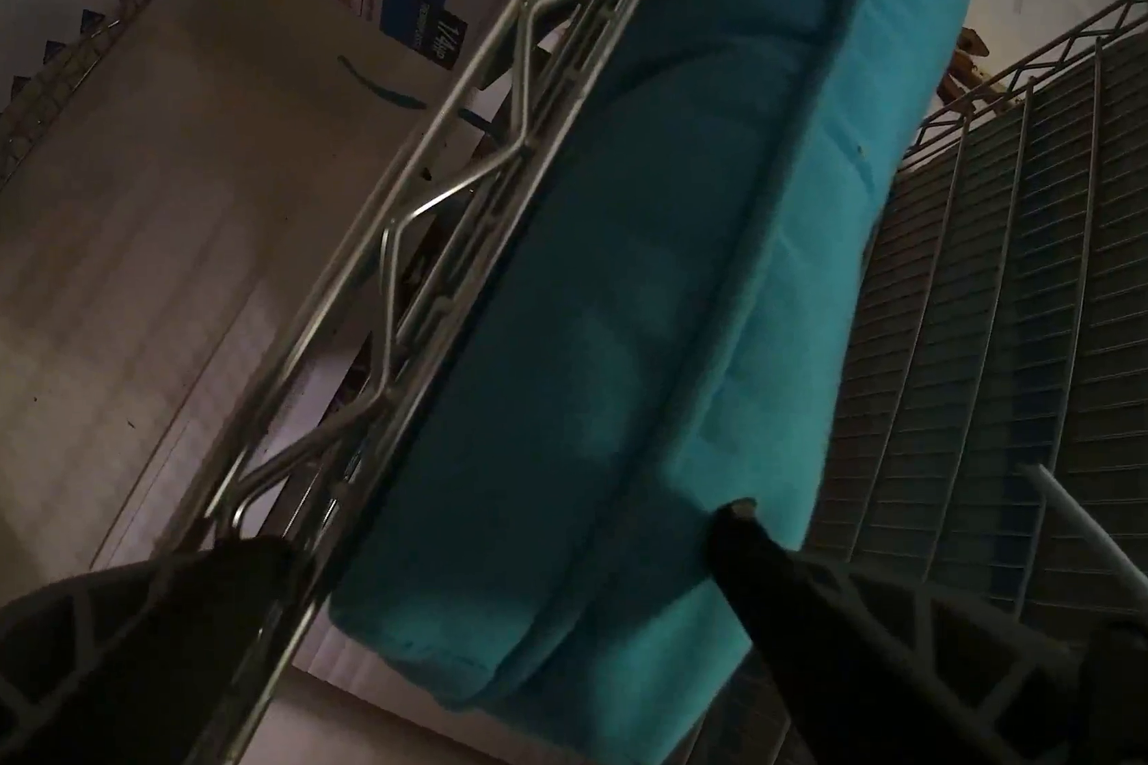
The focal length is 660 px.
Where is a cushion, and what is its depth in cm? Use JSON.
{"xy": [678, 266], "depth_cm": 12.0}
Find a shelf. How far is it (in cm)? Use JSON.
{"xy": [513, 148], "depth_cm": 13.8}
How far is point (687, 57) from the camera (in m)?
0.14
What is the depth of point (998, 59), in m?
0.95
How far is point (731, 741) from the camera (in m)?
0.48
